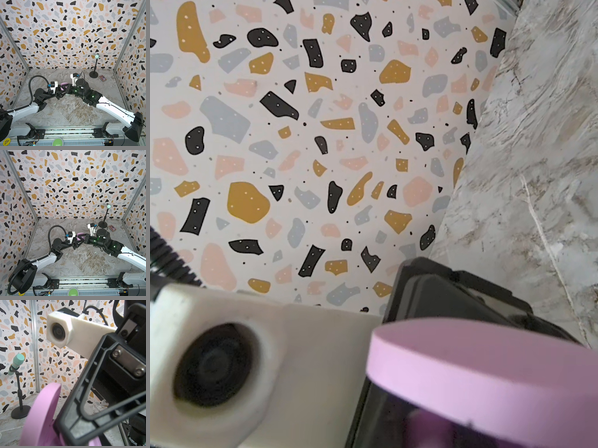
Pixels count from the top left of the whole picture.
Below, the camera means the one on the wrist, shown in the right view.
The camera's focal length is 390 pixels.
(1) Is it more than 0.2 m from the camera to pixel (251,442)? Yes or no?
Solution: No.
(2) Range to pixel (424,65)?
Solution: 0.709 m.
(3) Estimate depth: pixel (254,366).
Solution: 0.115 m.
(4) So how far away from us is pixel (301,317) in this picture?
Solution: 0.136 m.
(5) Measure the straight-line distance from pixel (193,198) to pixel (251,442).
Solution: 0.548 m.
